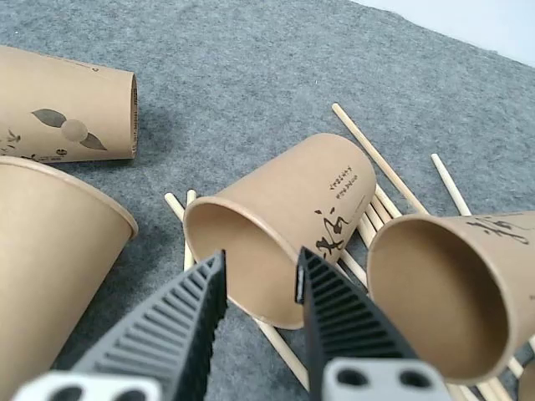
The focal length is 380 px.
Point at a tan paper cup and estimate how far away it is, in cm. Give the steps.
Pixel: (307, 198)
Edge pixels: (226, 188), (341, 250)
Size in the image = √((341 − 226)² + (250 − 188)²) = 131 px
Physical size ≈ 5.3 cm
Distance from the camera = focal length × physical size ÷ size in the image = 380 × 5.3 ÷ 131 = 15.4 cm
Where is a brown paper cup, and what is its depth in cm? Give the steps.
Pixel: (68, 110)
Edge pixels: (68, 60), (68, 160)
Size in the image = 160 − 60 = 100 px
Physical size ≈ 5.1 cm
Distance from the camera = focal length × physical size ÷ size in the image = 380 × 5.1 ÷ 100 = 19.4 cm
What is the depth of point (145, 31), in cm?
29.9
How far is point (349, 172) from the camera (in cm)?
18.4
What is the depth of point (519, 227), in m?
0.144
